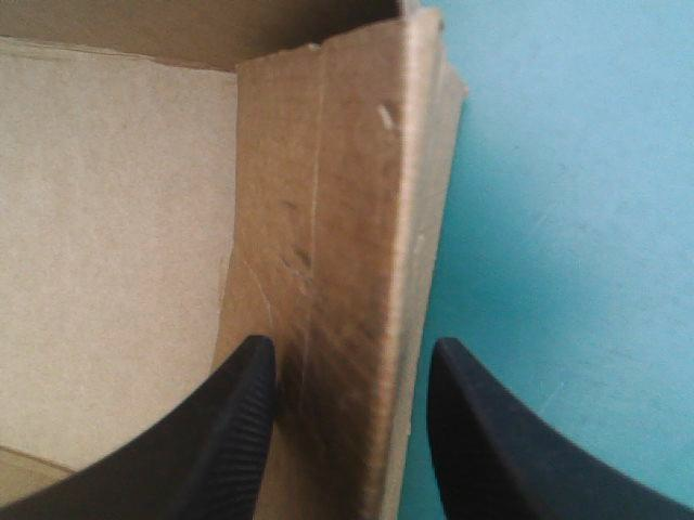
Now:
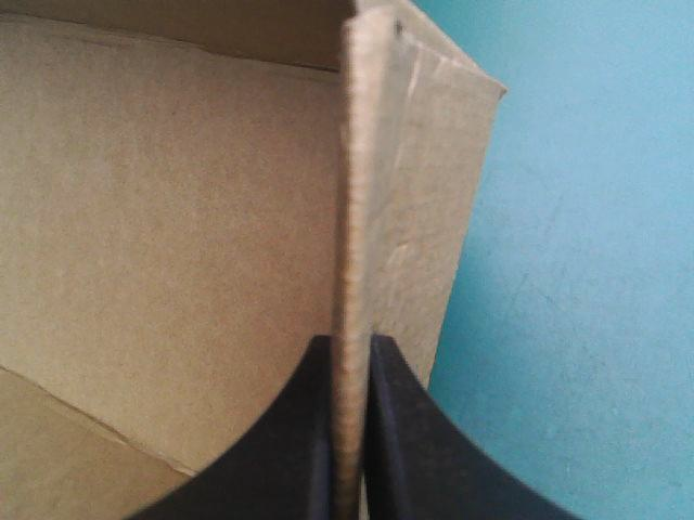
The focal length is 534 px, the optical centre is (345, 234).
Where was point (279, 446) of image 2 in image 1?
on the gripper
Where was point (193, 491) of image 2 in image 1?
on the gripper
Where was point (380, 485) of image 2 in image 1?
on the gripper
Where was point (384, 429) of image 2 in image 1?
on the gripper
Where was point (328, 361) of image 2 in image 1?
on the gripper
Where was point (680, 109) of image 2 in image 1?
out of view
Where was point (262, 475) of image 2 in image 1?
on the gripper
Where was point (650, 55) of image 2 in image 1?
out of view
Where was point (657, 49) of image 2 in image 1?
out of view
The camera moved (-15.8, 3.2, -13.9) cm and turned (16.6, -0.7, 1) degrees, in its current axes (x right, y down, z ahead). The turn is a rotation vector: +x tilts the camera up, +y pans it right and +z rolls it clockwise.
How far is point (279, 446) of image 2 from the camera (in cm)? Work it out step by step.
In image 1: it moves with the camera, so can't triangulate
Estimated depth ≈ 7.6 cm
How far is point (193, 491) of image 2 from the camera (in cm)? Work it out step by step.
In image 1: it moves with the camera, so can't triangulate
Estimated depth ≈ 6.4 cm
